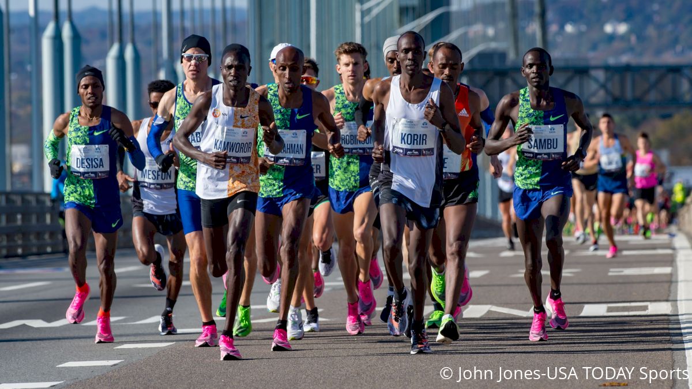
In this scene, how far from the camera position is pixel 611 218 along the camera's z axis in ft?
136

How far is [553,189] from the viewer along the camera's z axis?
19.9 metres

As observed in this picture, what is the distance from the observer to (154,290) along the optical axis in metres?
32.1

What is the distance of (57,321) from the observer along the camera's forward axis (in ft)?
79.2

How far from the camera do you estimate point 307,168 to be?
1923 cm

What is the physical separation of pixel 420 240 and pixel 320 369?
6.77 ft

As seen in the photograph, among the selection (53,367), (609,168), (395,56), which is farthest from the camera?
(609,168)

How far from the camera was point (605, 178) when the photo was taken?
40.0m

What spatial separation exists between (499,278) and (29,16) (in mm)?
39789

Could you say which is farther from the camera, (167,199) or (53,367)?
(167,199)

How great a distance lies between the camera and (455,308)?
1839 cm

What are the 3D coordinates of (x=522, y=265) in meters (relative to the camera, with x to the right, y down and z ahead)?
(2.46, 1.00, 38.00)

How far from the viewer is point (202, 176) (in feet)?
59.9

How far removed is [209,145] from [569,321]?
15.6 feet

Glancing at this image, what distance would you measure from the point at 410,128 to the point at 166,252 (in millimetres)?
35366

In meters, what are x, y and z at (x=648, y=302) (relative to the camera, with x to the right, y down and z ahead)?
(2.76, 0.99, 24.83)

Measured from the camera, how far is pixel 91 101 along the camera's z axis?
68.2 feet

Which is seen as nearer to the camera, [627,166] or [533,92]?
[533,92]

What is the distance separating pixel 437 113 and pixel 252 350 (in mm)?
2243

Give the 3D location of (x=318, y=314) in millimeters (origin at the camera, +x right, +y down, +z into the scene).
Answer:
(-223, 952, 21641)

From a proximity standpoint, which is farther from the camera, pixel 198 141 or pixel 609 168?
pixel 609 168

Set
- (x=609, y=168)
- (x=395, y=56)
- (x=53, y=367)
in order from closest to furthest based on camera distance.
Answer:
(x=53, y=367) < (x=395, y=56) < (x=609, y=168)

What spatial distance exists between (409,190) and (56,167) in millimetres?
4165
